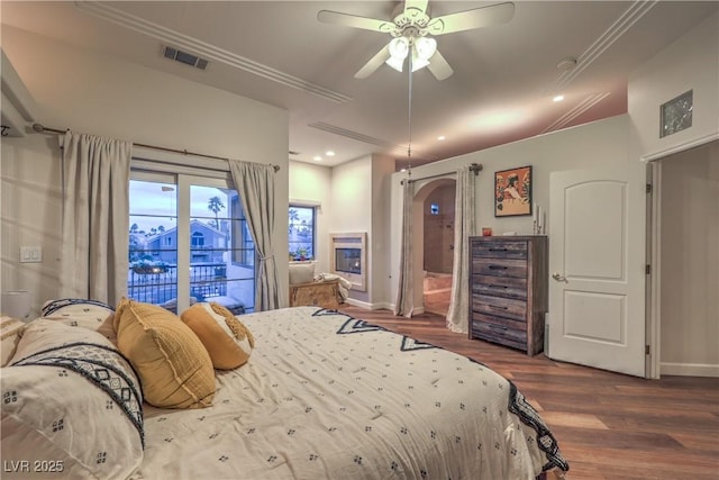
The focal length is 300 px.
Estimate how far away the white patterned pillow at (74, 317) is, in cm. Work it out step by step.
Edges: (41, 308), (115, 335)
Physical size ~ 36.9 cm
Apparent size = sqrt((115 - 41)**2 + (335 - 308)**2) = 79 px
Distance from the camera = focal length * physical size / apparent size = 300 * 36.9 / 79 = 140.1 cm
